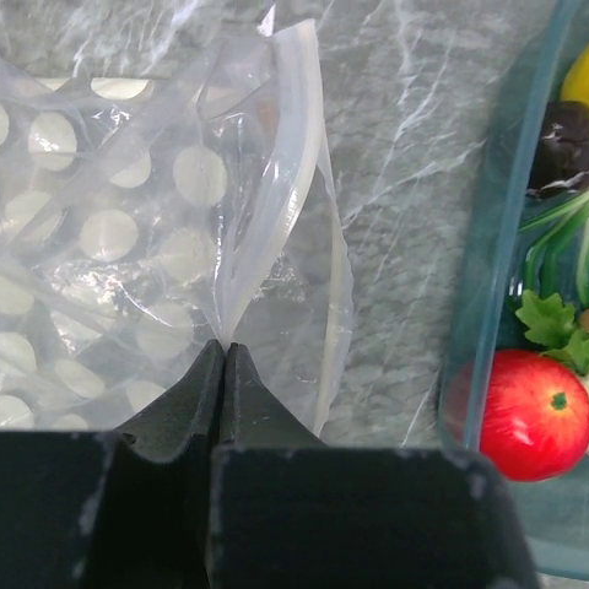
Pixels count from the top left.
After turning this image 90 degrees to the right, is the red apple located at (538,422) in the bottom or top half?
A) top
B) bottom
B) bottom
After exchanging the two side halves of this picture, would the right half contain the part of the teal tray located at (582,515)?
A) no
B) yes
A) no
